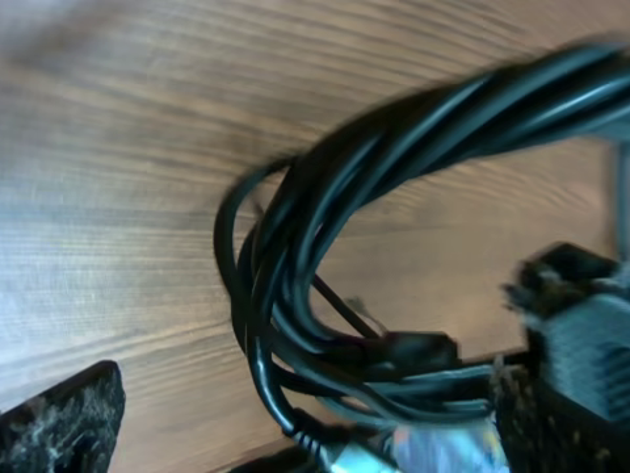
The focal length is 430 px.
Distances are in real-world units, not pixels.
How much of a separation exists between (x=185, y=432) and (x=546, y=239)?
1.785 feet

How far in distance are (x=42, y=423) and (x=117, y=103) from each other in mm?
190

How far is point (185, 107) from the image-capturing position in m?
0.240

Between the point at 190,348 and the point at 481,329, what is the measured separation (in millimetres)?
471

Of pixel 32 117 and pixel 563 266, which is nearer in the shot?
pixel 563 266

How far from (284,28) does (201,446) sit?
0.363 metres

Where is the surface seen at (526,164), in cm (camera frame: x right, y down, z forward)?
(24.3, -8.2, 48.7)

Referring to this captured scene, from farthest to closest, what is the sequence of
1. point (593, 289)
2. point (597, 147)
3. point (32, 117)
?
point (597, 147) > point (32, 117) > point (593, 289)

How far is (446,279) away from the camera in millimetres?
508

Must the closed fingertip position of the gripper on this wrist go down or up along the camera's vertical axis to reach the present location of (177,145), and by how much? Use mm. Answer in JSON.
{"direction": "up", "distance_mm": 87}

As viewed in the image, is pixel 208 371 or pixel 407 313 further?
pixel 407 313

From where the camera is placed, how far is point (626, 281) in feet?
0.356

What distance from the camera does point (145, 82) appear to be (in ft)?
0.730

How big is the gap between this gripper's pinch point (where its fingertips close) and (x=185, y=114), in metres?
0.194

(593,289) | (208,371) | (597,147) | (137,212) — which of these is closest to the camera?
(593,289)

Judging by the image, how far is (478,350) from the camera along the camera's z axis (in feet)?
2.233

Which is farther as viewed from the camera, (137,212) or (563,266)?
(137,212)

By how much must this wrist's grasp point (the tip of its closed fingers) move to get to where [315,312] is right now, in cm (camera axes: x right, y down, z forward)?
(0.1, 3.7, 30.4)

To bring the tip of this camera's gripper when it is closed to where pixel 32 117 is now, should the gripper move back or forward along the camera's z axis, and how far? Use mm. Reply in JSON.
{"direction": "forward", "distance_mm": 107}

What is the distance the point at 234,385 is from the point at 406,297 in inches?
8.19

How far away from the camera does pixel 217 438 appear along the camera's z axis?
0.406 meters

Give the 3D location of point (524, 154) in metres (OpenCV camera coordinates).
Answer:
(0.233, -0.091, 0.471)

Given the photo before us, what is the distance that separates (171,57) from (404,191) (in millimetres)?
231

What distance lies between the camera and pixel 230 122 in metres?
0.260

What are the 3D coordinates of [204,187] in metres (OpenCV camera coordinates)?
(-0.070, -0.031, 0.271)

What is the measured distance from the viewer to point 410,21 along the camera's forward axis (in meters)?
0.298

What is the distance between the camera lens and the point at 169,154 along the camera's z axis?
0.815ft
